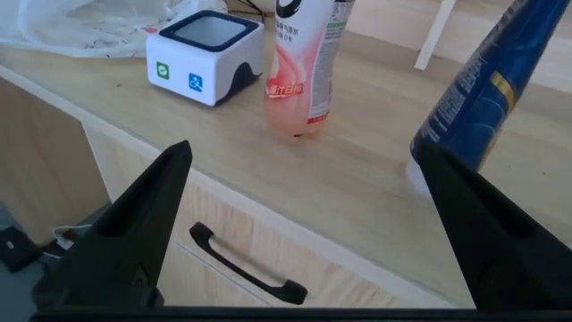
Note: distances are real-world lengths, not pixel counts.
Judging from the image, how far is the point at (172, 257) from the point at (262, 257)? Roughly is fine. Say it as you would aloud.

Eighteen centimetres.

Could you estimate how much farther the point at (172, 257) is from the camera than the point at (424, 193)? Roughly is fine. Say it as you would aloud.

Twelve centimetres.

Tell me the distance between the camera and the point at (233, 119). Roughly is fine. Say it as you would aloud.

Thirty-two centimetres.

Judging from the image, how far is the point at (480, 68) from the point at (233, 119)? Roughly is fine. Say it as you would aloud.

Twenty-two centimetres.

